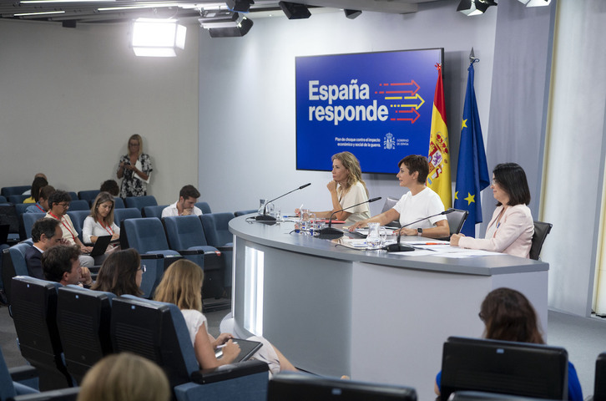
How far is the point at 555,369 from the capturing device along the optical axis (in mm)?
2320

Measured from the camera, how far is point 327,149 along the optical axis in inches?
348

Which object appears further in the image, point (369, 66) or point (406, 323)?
point (369, 66)

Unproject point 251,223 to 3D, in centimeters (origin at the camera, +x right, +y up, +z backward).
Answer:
(-44, -20, -584)

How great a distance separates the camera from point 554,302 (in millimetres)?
6945

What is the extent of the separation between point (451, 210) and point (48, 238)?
289cm

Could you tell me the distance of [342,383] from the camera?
6.64ft

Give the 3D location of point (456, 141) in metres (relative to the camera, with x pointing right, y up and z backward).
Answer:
(1.74, 0.67, -7.76)

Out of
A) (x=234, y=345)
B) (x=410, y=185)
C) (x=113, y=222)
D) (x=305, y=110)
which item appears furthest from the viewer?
(x=305, y=110)

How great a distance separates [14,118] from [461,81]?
737 cm

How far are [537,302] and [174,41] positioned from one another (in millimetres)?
5700

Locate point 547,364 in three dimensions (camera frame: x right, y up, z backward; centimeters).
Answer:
(84, -56, -233)

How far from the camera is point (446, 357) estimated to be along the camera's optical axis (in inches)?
98.2

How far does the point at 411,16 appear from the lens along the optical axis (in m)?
8.18

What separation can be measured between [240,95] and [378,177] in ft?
9.85

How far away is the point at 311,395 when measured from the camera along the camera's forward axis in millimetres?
2064

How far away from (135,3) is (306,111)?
258cm

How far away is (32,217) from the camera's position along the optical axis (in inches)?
271

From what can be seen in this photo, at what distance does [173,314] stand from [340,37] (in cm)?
664

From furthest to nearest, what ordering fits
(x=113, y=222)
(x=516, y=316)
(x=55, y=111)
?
(x=55, y=111)
(x=113, y=222)
(x=516, y=316)

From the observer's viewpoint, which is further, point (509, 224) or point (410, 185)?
point (410, 185)

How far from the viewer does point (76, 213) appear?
7.42 metres

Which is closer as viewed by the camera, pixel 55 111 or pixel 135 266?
pixel 135 266
